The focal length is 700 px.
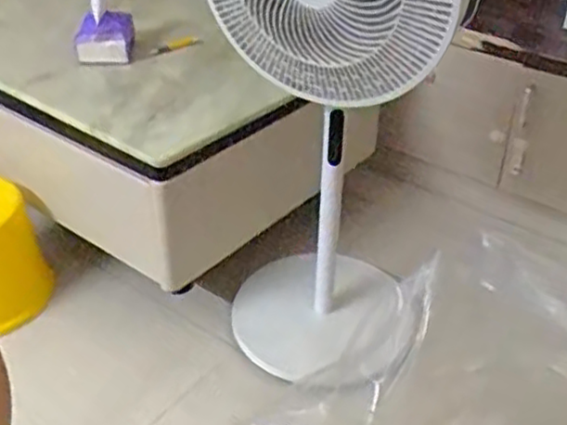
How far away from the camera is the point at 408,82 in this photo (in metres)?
0.935

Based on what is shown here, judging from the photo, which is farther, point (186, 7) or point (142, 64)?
point (186, 7)

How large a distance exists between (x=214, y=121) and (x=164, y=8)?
12.41 inches

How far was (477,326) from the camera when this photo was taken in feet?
2.726

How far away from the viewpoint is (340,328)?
4.696ft

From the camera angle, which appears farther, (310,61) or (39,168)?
(39,168)

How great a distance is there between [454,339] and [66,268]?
3.129 ft

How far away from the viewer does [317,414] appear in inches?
32.60

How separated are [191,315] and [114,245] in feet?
0.729

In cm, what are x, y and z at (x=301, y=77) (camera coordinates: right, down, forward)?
(2.5, -19.3, 100.1)

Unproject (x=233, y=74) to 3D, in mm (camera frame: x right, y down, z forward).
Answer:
(-104, -287, 1464)

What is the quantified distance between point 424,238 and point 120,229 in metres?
0.873

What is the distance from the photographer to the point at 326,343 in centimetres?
143.7

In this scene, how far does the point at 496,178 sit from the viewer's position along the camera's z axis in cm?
173.2

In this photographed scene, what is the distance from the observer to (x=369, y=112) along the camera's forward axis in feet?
5.245

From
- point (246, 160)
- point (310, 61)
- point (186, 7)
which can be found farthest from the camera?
point (186, 7)

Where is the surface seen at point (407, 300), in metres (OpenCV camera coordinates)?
(0.138, 0.097, 0.779)

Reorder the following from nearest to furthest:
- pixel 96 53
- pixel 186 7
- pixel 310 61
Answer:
pixel 310 61 < pixel 96 53 < pixel 186 7

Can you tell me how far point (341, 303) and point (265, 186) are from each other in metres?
0.285

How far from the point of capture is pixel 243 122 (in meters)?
1.456

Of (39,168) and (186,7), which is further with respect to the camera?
(186,7)

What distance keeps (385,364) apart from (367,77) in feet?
1.258

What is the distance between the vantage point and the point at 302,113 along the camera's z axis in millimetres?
1386
